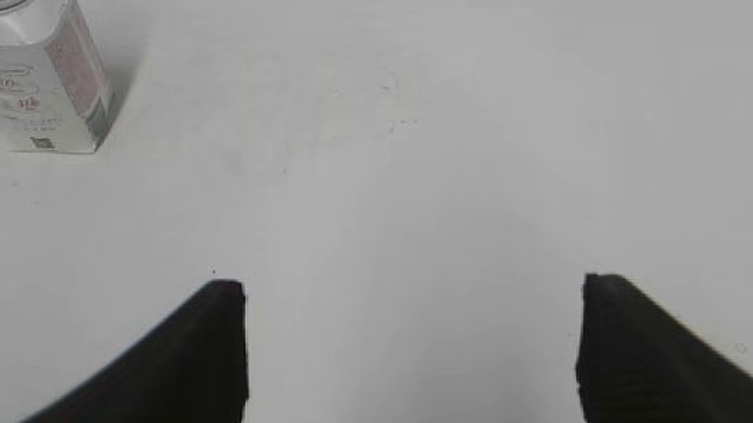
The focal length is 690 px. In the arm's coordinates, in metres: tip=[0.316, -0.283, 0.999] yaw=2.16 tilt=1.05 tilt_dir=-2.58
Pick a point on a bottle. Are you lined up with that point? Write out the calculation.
Bottle: pixel (34, 69)
Spot straight below the gripper: below the image
Error right in the image: about -0.191 m
Error up in the image: about 0.220 m
Image right, in the arm's axes = (cos(yaw), sin(yaw)) = (cos(2.16), sin(2.16)) = (-0.556, 0.831)
Image up, in the arm's axes = (-sin(yaw), cos(yaw)) = (-0.831, -0.556)
Move = error right * image right + error up * image up = -0.191 * (-0.556, 0.831) + 0.220 * (-0.831, -0.556) = (-0.077, -0.281) m
New position = tip + move = (0.316, -0.283) + (-0.077, -0.281) = (0.239, -0.564) m
Length of the move = sqrt((-0.077)^2 + (-0.281)^2) = 0.291 m
Lined up (within 0.02 m)? 0.291 >= 0.02, so no
